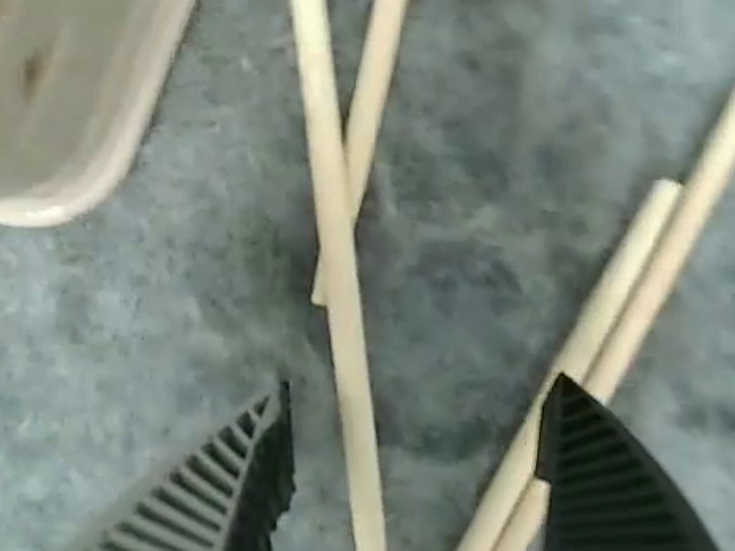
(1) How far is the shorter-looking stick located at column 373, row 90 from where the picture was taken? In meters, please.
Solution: Roughly 0.132 meters from the viewpoint.
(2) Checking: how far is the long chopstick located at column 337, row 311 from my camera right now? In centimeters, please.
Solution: Roughly 13.3 centimeters.
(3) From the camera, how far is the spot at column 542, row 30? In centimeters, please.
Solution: Looks like 13.3 centimeters.
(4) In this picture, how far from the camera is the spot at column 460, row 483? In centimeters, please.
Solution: Estimated at 15.2 centimeters.
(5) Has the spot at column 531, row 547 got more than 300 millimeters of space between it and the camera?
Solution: nope
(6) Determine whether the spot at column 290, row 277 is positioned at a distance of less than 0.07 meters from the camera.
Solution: nope
